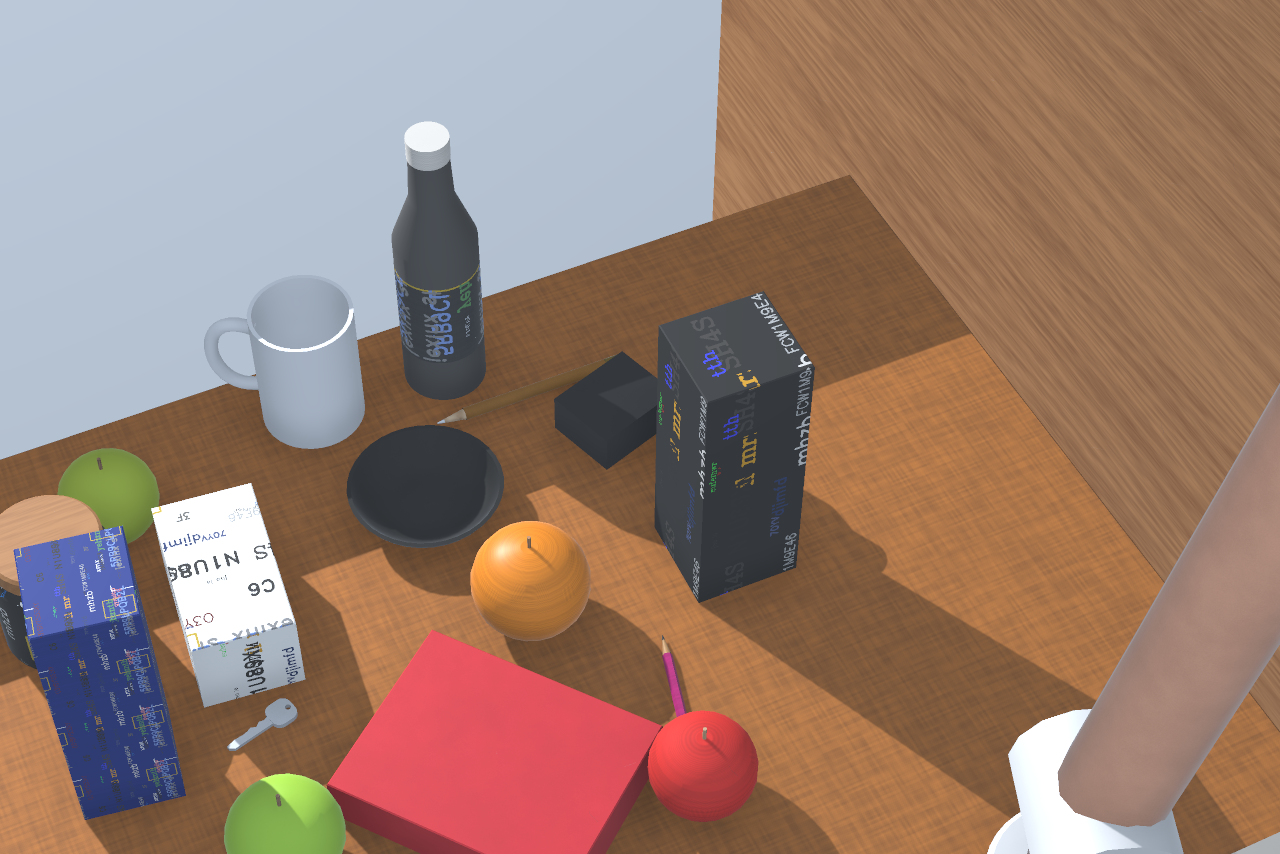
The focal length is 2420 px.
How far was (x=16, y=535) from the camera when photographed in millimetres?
1554

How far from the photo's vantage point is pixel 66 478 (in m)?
1.639

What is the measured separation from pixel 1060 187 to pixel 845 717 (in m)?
1.749

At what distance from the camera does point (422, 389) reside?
175.8cm

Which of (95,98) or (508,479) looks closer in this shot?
(508,479)

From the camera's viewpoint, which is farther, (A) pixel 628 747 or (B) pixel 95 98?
(B) pixel 95 98

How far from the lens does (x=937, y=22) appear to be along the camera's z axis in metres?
3.420

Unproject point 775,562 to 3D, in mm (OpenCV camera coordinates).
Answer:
(92, 92, 1647)

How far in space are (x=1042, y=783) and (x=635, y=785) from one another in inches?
10.55

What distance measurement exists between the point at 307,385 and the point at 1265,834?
705 mm

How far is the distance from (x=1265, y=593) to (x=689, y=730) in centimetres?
42.4

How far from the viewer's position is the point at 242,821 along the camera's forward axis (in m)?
1.457

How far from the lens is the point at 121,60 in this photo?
1833 millimetres

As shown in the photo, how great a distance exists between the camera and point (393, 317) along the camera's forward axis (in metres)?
2.171

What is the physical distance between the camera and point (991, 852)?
148.0 centimetres

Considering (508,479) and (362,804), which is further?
(508,479)

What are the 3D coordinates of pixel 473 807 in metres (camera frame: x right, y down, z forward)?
(-0.103, 0.235, 1.496)
